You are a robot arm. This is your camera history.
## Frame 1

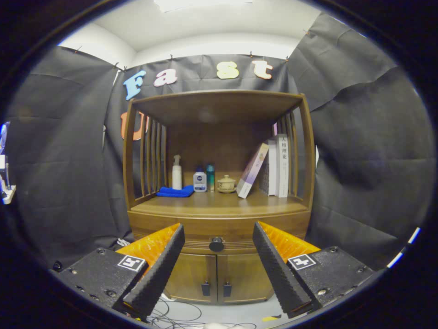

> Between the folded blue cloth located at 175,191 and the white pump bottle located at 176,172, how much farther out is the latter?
around 0.095 m
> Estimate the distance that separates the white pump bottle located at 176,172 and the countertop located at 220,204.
around 0.298 m
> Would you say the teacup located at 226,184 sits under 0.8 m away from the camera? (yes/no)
yes
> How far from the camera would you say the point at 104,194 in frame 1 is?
around 0.920 m
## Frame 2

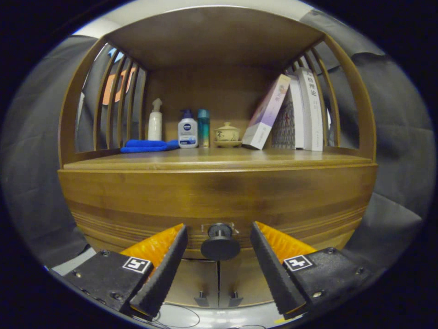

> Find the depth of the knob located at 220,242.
around 0.101 m
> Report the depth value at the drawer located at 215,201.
around 0.139 m
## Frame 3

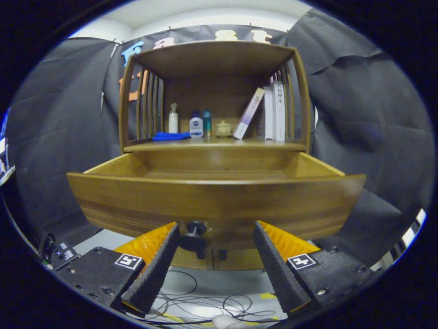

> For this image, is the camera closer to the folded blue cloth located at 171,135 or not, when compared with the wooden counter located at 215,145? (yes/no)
no
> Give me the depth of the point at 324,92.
around 0.663 m
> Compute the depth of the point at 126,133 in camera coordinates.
around 0.367 m
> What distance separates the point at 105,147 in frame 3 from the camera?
around 0.951 m
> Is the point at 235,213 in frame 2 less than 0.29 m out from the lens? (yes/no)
yes
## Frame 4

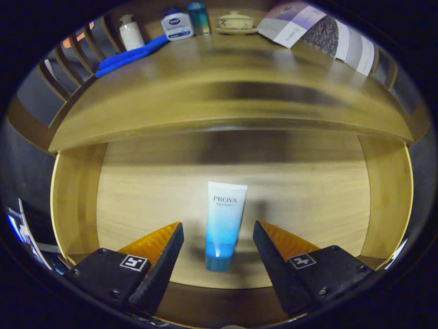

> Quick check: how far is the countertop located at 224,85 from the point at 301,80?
around 0.070 m
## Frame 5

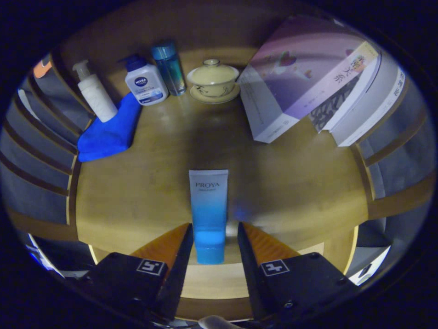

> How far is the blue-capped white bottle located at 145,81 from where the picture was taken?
around 0.181 m
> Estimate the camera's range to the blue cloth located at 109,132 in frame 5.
around 0.200 m
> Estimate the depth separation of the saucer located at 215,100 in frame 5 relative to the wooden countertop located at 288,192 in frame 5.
around 0.050 m
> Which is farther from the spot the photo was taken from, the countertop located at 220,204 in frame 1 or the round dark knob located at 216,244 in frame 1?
the countertop
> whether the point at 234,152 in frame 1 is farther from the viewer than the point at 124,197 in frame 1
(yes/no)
no
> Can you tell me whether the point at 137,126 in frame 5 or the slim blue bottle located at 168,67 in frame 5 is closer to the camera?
the slim blue bottle located at 168,67 in frame 5
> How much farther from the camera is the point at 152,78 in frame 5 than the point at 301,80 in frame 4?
0.088 m
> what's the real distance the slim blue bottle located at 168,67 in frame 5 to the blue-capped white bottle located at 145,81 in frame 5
around 0.047 m
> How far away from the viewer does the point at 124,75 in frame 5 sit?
around 0.182 m
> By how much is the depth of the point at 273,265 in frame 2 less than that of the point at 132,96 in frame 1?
0.958 m
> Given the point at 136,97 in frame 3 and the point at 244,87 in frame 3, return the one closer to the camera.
the point at 244,87 in frame 3
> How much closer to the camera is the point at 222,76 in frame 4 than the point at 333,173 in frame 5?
0.071 m
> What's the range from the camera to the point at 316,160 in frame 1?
around 0.930 m
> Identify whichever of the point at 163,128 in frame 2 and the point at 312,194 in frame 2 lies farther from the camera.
the point at 163,128 in frame 2
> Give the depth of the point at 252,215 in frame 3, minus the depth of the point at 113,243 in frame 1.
-0.693 m
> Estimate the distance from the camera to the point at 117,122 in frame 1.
around 0.986 m
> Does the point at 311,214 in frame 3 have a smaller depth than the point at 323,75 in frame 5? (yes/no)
no
